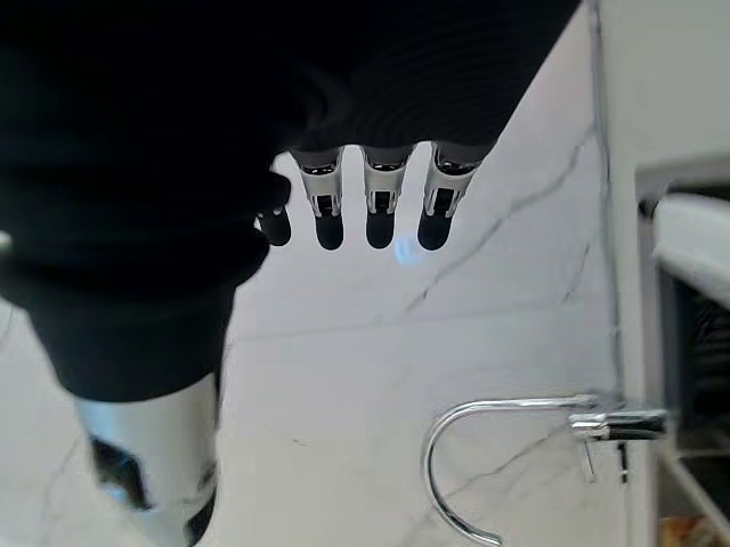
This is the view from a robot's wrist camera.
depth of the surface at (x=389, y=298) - 543 mm.
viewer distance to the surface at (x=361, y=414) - 566 mm.
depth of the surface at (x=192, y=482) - 72 mm.
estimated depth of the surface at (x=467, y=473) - 543 mm.
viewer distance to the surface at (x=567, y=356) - 508 mm.
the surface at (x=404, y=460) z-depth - 561 mm.
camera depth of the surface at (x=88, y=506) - 604 mm.
